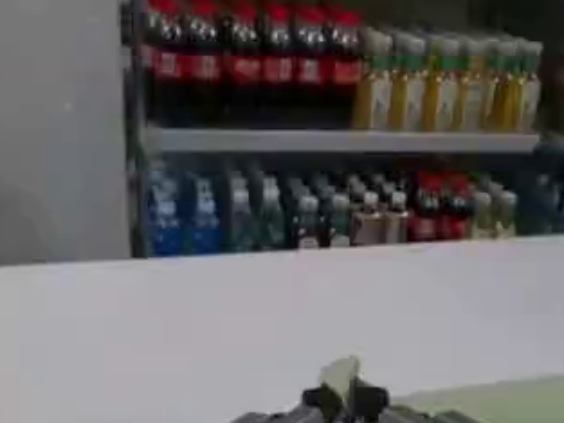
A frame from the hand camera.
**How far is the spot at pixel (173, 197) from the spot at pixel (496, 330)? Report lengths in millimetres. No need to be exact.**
973 millimetres

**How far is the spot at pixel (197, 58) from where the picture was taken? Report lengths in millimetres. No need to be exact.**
1136 millimetres

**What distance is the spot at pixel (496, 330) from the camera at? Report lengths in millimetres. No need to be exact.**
389 millimetres

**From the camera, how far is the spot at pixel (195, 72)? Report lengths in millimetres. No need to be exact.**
1140 millimetres

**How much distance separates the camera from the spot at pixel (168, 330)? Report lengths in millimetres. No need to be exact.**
369 millimetres

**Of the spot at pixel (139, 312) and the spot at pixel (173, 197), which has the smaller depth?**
The spot at pixel (139, 312)

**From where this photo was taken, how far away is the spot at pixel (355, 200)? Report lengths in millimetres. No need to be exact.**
1362 millimetres

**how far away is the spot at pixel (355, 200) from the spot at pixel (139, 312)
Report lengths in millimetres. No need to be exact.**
1012 millimetres

